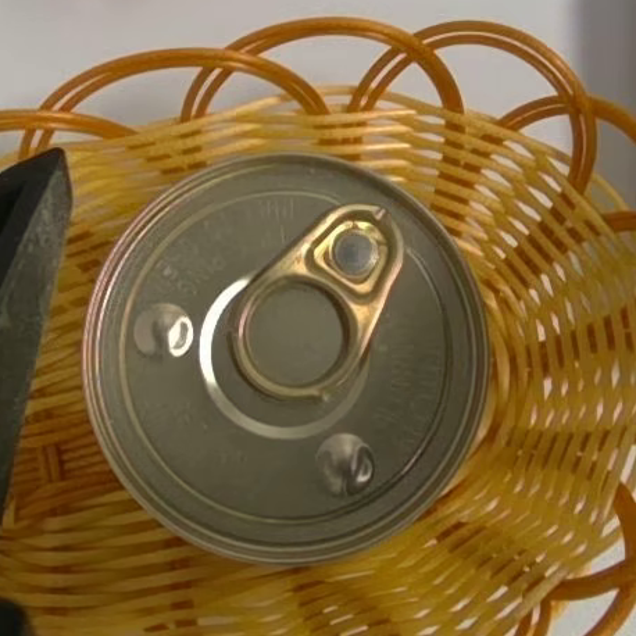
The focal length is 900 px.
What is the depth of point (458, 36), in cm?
21.1
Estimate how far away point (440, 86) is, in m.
0.181
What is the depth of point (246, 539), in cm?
14.1
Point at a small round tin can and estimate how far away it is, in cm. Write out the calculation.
Location: (283, 332)
Opposite edges: (285, 154), (285, 563)
Span in the image = 563 - 154 = 409 px
True span ≈ 6.7 cm
Depth = focal length * true span / span in the image = 900 * 6.7 / 409 = 14.7 cm
